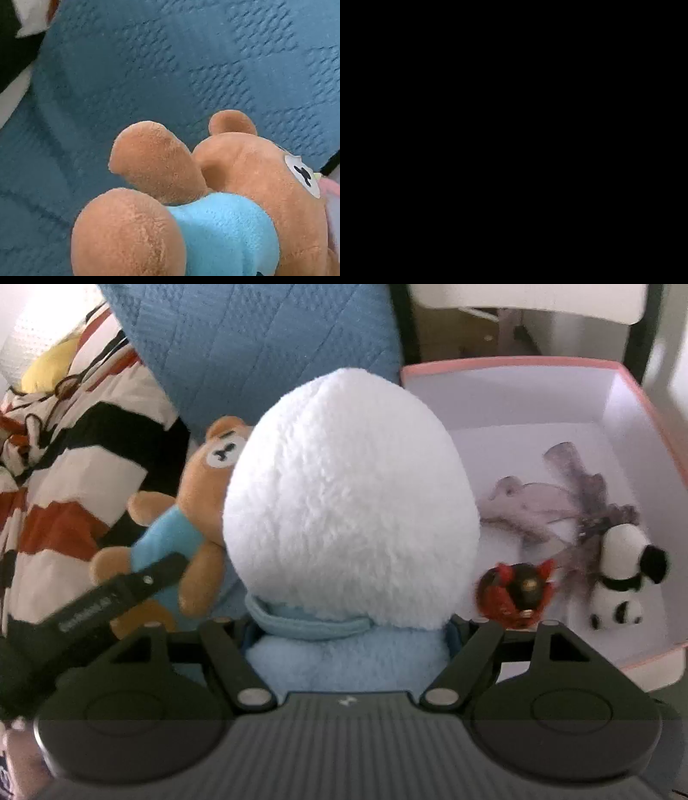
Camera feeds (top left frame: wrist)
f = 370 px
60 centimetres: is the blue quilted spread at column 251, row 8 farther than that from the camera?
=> No.
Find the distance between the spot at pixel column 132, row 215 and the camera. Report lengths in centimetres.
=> It's about 11.4 centimetres away.
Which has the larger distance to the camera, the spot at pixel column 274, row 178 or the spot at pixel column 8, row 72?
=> the spot at pixel column 8, row 72
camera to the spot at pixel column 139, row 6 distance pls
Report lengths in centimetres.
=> I'd say 37.9 centimetres.
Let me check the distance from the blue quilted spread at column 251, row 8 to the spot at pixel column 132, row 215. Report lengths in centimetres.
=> Approximately 30.2 centimetres.
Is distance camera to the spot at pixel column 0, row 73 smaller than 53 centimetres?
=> Yes.
